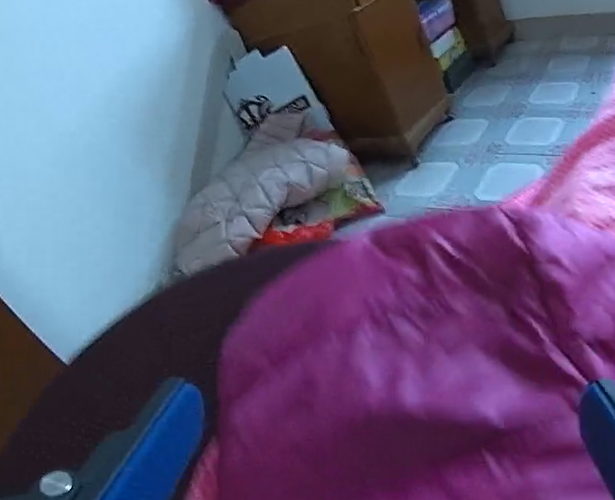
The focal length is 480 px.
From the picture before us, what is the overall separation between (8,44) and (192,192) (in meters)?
0.769

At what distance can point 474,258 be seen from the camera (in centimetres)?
20.1

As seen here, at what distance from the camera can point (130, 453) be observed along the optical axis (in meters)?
0.082

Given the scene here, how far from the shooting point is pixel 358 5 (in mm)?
1201

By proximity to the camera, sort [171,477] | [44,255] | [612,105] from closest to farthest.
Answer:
[171,477], [612,105], [44,255]

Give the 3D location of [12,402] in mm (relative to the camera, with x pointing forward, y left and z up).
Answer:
(1048, 811, -400)

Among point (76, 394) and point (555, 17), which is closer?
point (76, 394)

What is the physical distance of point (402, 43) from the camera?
1.351 metres

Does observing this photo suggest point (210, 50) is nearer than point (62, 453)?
No

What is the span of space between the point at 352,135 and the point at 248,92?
375 millimetres

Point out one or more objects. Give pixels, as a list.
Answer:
- purple puffy jacket [439, 420]

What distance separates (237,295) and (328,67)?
1.184m

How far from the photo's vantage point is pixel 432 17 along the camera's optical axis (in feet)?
5.037

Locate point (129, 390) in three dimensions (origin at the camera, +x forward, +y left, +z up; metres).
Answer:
(0.358, 0.149, -0.113)

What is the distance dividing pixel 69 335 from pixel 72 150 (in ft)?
1.733

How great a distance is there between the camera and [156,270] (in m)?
1.448

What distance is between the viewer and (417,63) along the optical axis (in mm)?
1405

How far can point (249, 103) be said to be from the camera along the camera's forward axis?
1.493m
